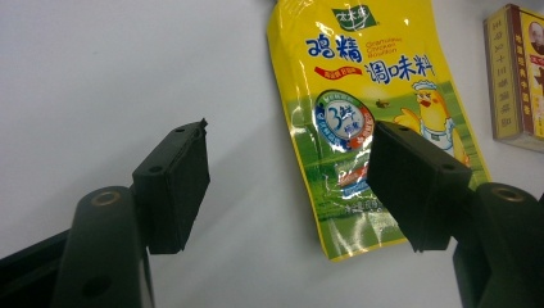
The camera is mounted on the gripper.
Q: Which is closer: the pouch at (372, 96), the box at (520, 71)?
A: pouch
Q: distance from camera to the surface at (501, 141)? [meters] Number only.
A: 0.232
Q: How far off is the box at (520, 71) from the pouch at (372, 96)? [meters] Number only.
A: 0.139
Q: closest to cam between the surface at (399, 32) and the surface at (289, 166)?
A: surface at (289, 166)
